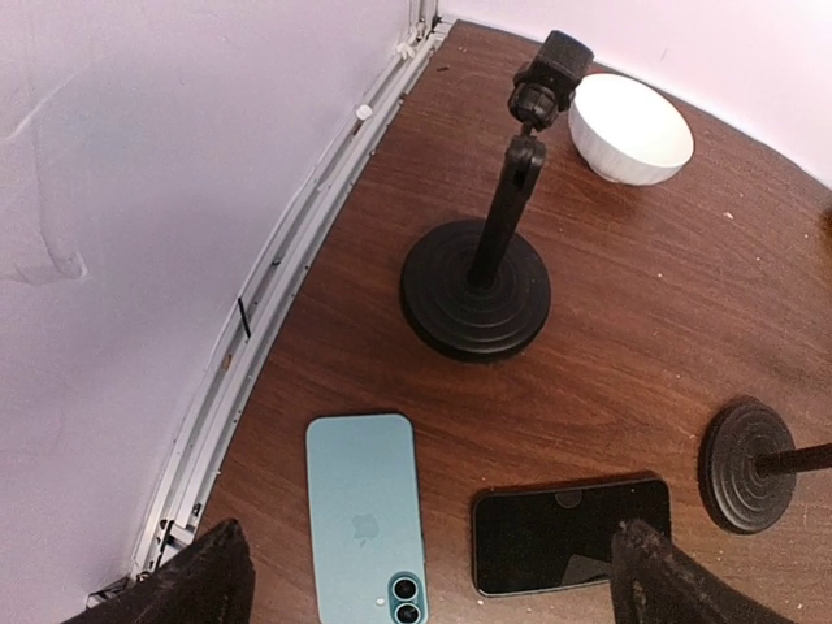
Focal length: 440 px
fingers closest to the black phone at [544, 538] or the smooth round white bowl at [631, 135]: the black phone
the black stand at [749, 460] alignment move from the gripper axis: right: 25.2 cm, then down: 12.4 cm
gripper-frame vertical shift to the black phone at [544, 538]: down: 14.9 cm
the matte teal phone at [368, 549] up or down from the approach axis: down
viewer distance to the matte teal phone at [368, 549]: 25.2 cm
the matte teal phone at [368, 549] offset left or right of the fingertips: left: 4.0 cm
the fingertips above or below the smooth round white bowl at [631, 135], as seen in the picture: below
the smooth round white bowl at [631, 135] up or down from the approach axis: up
